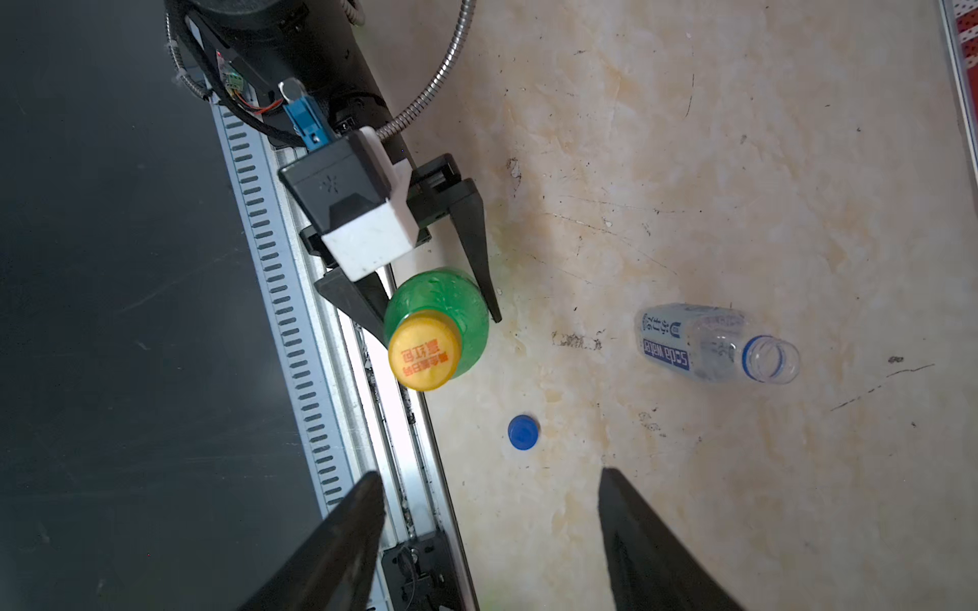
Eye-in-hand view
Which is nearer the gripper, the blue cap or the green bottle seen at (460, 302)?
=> the green bottle
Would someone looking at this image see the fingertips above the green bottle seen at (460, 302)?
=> no
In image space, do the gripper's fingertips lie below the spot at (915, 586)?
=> no
